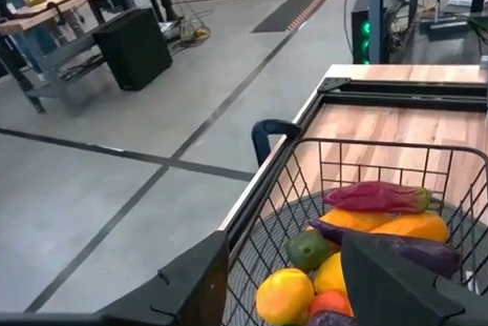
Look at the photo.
**Question:** For a straight-on approach to the aubergine at [431, 253], what lateral and vertical repositioning does the gripper need first in metres? Format: JSON Use signs: + is right and down.
**Answer:** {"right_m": 0.157, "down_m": 0.118}

**Question:** For this image, determine the depth of the aubergine at [431, 253]. Report lengths in metres. Format: JSON
**Answer:** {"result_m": 0.332}

